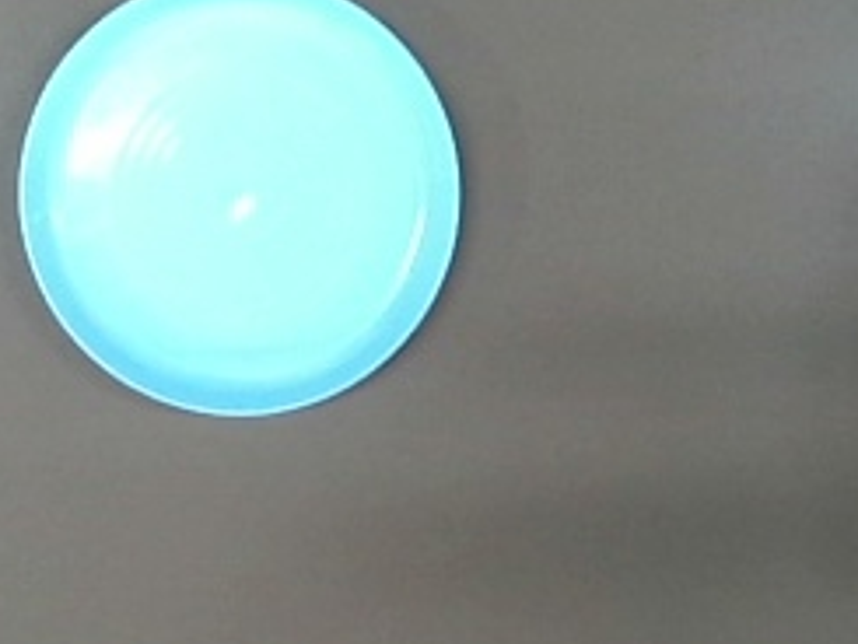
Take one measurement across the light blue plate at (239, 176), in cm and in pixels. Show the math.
True span ≈ 18.4 cm
Opposite edges: (22, 194), (457, 194)
Span in the image = 457 - 22 = 435 px
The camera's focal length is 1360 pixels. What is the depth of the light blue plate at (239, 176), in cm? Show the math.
Depth = focal length · true span / span in the image = 1360 · 18.4 / 435 = 57.5 cm
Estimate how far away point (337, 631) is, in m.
0.614
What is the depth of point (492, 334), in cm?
59.8
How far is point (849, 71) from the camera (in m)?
0.586
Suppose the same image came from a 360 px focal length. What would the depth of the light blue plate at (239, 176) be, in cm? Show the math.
Depth = focal length · true span / span in the image = 360 · 18.4 / 435 = 15.2 cm
